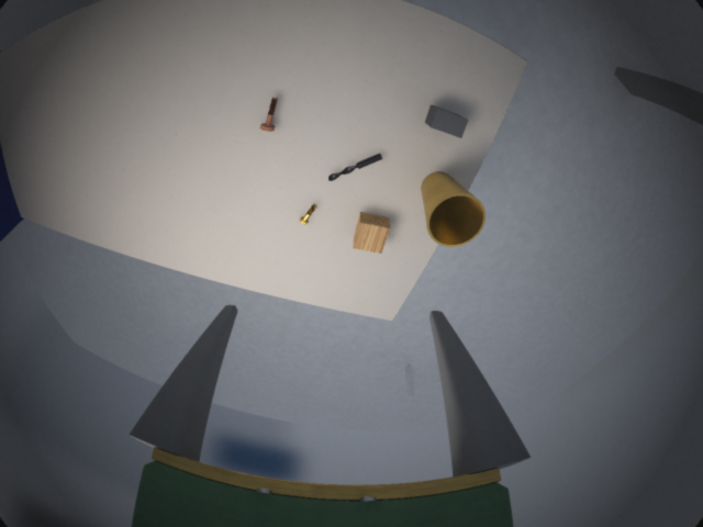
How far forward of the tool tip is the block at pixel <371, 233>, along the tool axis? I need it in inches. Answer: 9.1 in
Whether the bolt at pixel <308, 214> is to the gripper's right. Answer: no
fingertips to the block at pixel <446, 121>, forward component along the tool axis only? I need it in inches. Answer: 8.8 in
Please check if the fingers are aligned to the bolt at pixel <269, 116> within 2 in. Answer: no
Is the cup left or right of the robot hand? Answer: right
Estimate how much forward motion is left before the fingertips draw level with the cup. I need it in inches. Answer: 8.8 in
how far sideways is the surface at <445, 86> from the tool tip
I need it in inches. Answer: right: 4.9 in
